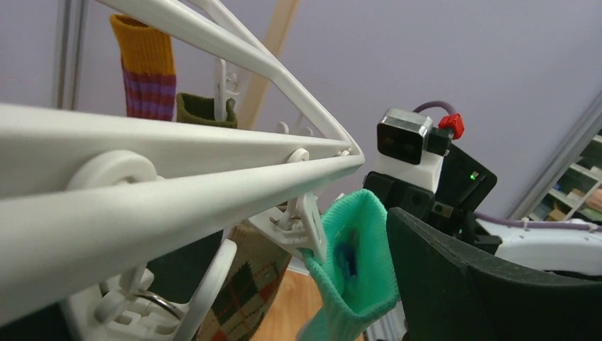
depth to the point at (571, 151) = 67.2 cm
the point at (449, 28) distance from viewpoint = 58.7 cm
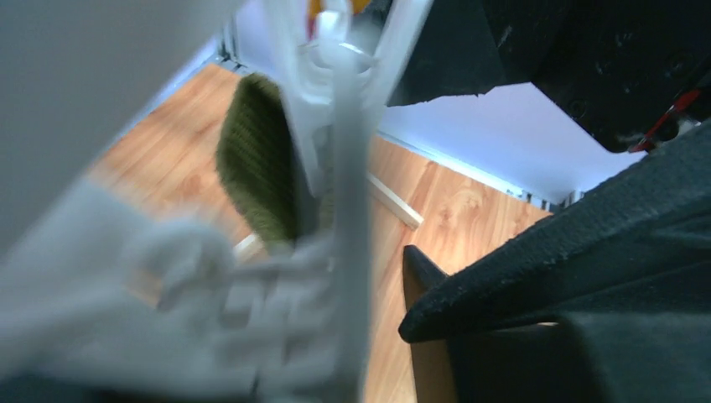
depth to the point at (461, 339) = 6.5 cm
the point at (455, 336) distance from viewpoint = 6.6 cm
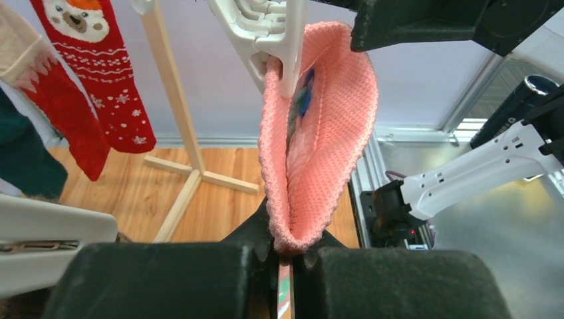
depth to the point at (355, 105) = 9.3 cm
the point at (323, 124) distance from viewpoint = 10.0 cm
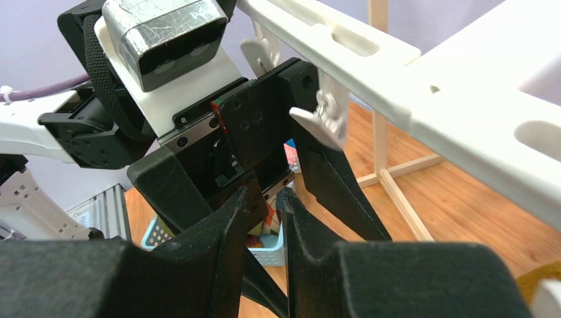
depth to the point at (273, 191) = 21.6 cm
the point at (182, 236) distance from viewpoint = 8.4 cm
